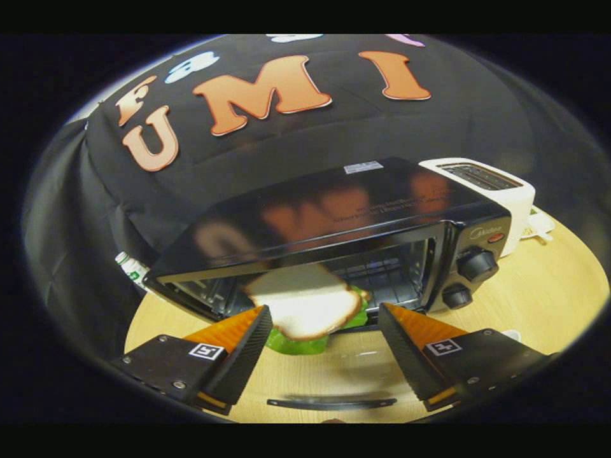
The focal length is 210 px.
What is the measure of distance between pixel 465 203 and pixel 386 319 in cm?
11.2

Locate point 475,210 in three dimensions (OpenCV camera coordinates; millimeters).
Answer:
(117, -16, 109)

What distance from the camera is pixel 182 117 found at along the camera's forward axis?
19.91 inches

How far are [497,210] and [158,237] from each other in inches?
45.77

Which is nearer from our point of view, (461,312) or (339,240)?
(339,240)

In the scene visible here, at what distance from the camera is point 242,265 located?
0.15 meters

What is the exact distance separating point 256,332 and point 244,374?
1.36 inches

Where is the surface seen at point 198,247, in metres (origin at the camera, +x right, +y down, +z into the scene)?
(-0.115, 0.021, 0.203)

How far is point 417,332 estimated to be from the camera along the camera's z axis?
0.284 feet

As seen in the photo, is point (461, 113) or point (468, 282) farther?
point (461, 113)

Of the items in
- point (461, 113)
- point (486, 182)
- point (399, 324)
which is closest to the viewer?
point (399, 324)

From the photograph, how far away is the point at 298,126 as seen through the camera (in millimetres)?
539

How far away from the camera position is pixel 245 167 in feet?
2.07

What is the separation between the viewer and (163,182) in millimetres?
668

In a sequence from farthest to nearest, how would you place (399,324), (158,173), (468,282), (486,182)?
(158,173)
(486,182)
(468,282)
(399,324)

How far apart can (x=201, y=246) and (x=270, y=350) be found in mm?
196

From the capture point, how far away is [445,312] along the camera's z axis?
0.20m

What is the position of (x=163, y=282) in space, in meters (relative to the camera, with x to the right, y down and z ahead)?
(-0.161, 0.066, 0.187)

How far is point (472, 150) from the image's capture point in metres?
0.50

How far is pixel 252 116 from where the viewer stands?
0.52 metres

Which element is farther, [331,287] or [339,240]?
[331,287]

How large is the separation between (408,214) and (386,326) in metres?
0.09

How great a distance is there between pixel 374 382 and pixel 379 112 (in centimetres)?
69.1
